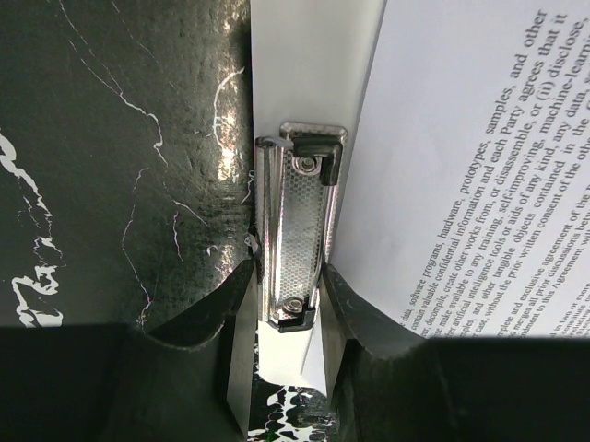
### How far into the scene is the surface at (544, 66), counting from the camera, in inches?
4.1 in.

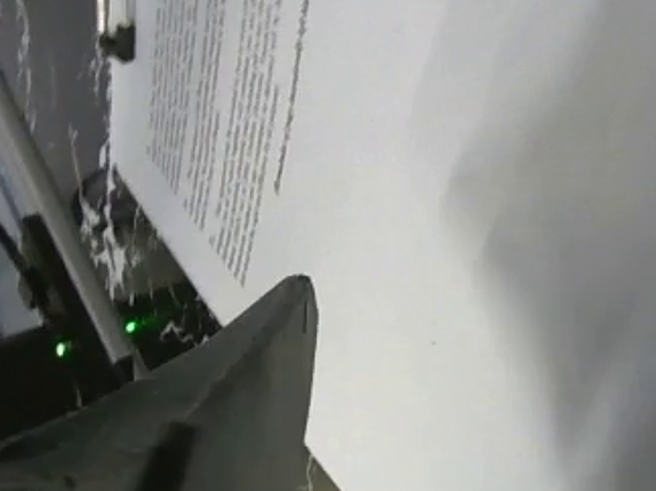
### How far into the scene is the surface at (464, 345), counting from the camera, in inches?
7.3 in.

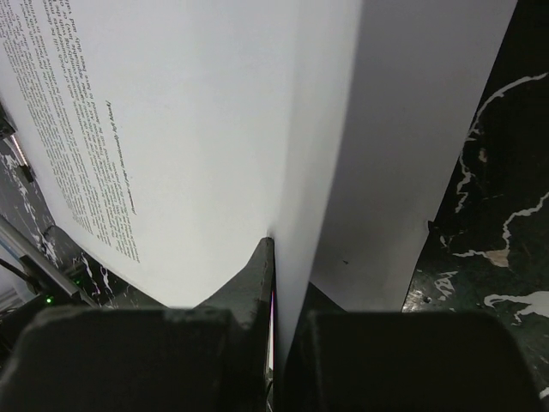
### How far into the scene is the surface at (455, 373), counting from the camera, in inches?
1.1 in.

